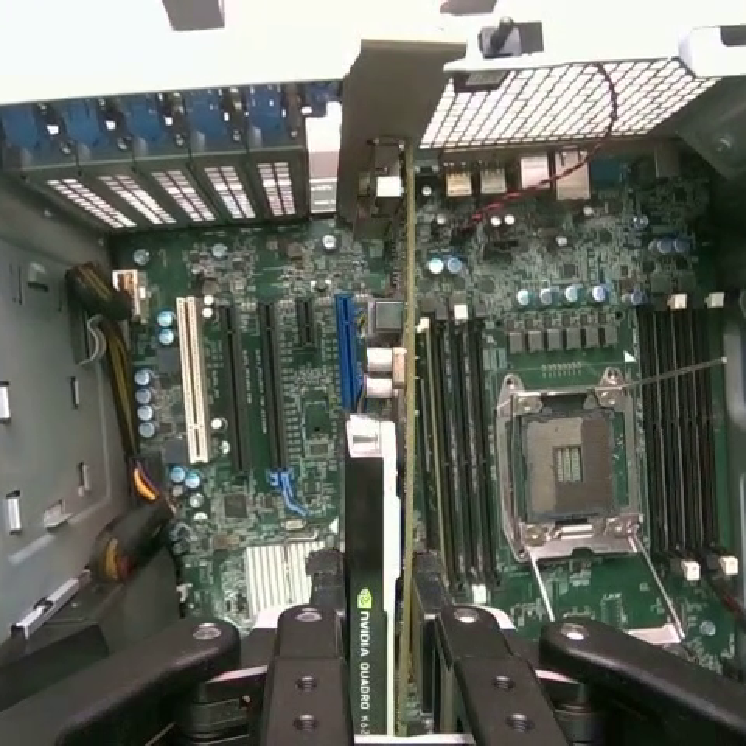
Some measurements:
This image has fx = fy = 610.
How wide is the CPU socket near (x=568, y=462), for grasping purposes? To fit around the CPU socket near (x=568, y=462), the fingers should spread 7.8 centimetres.
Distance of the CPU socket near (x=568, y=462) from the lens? Measured from the camera, the CPU socket near (x=568, y=462) is 33.4 centimetres away.
